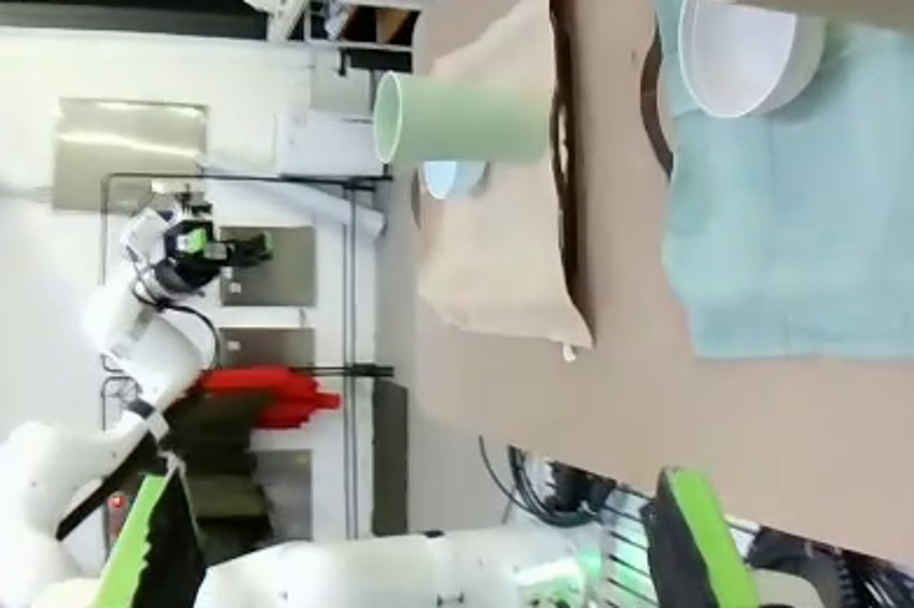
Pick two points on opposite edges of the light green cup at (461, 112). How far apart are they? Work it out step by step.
Actual span ≈ 7.4 cm
Endpoints: (461, 83), (461, 160)
Span in the image = 160 − 83 = 77 px
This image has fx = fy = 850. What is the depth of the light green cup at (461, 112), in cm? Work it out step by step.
Depth = focal length × actual span ÷ span in the image = 850 × 7.4 ÷ 77 = 81.7 cm
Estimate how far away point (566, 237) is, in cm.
77.1
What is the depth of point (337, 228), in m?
4.419
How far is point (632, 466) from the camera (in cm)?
67.4
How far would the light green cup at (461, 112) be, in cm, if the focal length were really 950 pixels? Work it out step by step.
Depth = focal length × actual span ÷ span in the image = 950 × 7.4 ÷ 77 = 91.3 cm
